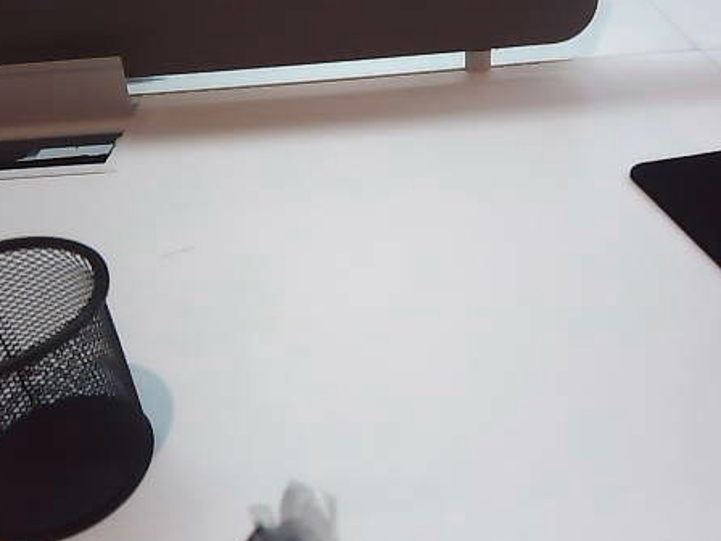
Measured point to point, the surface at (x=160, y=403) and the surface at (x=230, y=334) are 57 mm apart.
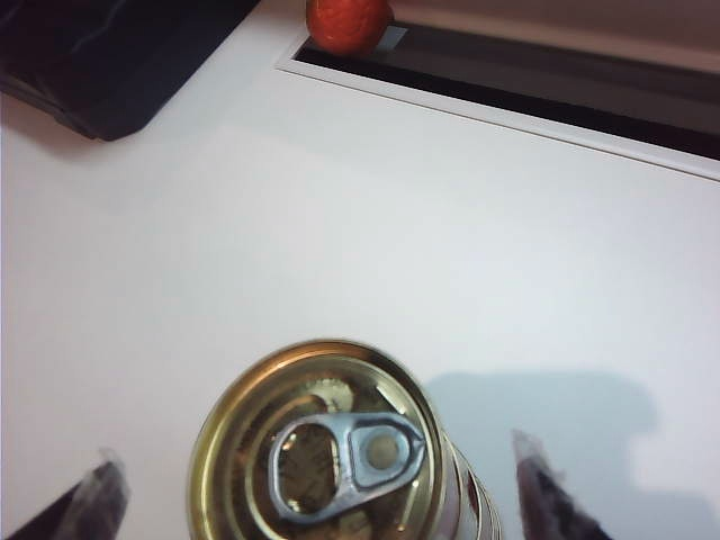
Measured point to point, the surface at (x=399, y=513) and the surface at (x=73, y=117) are 509 mm apart.
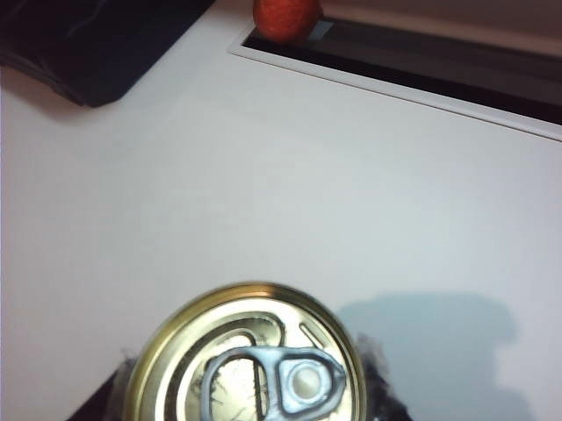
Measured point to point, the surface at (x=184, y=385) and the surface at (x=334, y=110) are 320 mm apart.
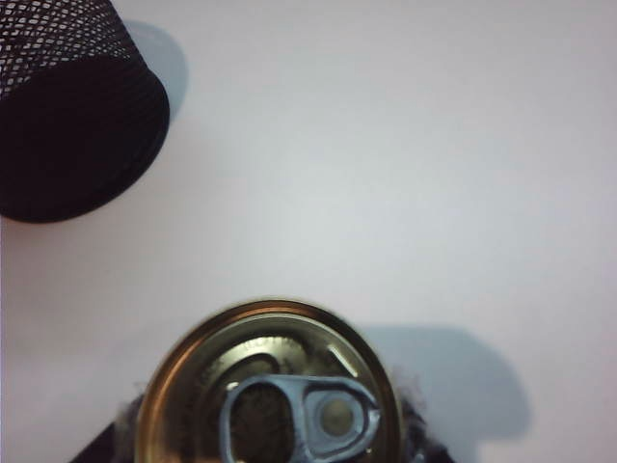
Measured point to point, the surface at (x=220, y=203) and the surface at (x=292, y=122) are 43 mm apart.
